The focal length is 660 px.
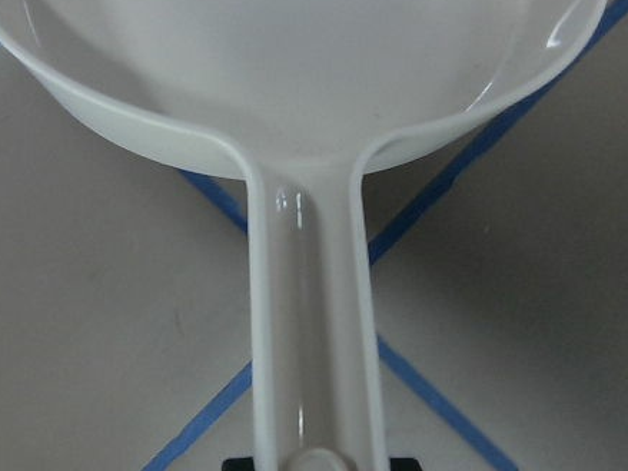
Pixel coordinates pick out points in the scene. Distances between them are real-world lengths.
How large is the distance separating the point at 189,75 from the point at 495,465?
0.28m

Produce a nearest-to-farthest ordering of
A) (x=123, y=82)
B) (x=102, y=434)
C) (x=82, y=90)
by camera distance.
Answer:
(x=82, y=90), (x=123, y=82), (x=102, y=434)

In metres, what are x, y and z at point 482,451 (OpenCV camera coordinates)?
(0.095, 0.121, 0.375)

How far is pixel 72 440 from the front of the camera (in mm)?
372

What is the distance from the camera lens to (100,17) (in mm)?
214

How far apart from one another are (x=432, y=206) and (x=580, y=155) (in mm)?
84

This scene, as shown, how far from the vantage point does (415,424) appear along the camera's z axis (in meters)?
0.37

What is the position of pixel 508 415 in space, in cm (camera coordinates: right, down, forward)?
(10.9, 10.1, 37.5)

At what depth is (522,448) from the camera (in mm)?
375

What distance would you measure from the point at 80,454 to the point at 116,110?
26.9cm

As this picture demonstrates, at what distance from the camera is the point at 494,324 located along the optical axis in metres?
0.38

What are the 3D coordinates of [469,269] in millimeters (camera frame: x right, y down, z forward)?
(86, 19, 375)

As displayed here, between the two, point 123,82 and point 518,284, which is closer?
point 123,82

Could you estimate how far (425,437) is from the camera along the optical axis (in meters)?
0.37

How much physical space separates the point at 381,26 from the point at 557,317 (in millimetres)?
218

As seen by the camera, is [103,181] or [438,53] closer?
[438,53]

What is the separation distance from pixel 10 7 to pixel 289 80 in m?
0.09

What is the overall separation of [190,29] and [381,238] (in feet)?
0.60

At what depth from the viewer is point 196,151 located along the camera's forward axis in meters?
0.19

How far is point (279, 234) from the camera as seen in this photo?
0.17m

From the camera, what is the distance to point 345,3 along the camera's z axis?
228mm

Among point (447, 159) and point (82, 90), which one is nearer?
point (82, 90)

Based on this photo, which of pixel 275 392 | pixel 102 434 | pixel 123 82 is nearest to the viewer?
pixel 275 392
